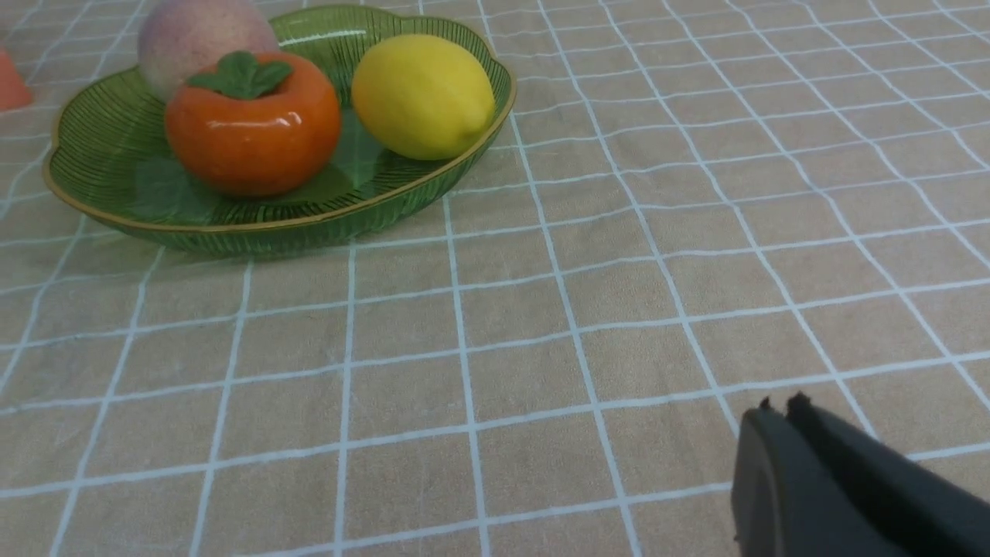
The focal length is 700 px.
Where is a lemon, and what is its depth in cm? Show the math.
Position in the image: (422, 96)
Endpoints: (370, 48), (476, 142)
Size in the image = √((476 - 370)² + (142 - 48)²) = 142 px
Real size ≈ 7.5 cm
Depth = focal length · real size / size in the image = 700 · 7.5 / 142 = 37.0 cm
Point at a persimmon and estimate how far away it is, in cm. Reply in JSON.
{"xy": [253, 128], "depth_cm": 33.6}
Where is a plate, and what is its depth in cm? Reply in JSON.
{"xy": [100, 155], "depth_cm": 38.6}
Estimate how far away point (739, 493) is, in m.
0.109
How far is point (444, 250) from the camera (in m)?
0.343
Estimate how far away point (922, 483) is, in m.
0.087
